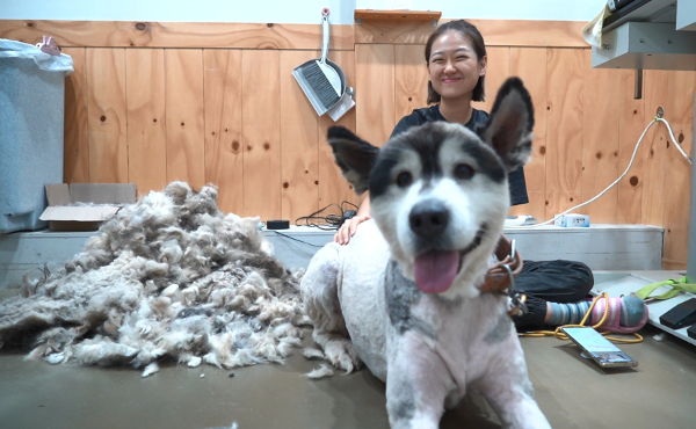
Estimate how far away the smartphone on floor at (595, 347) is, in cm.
154.5
